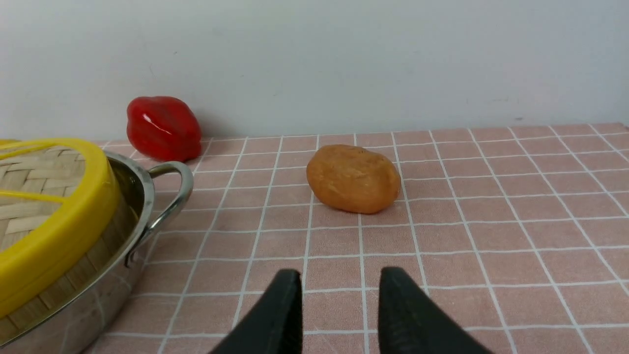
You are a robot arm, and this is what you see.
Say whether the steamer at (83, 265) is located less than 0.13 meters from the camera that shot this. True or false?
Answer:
False.
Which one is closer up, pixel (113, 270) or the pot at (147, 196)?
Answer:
Pixel (113, 270) is nearer the lens.
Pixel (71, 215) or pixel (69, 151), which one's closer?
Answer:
That would be pixel (71, 215).
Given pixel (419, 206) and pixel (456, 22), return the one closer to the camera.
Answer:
Pixel (419, 206) is nearer the lens.
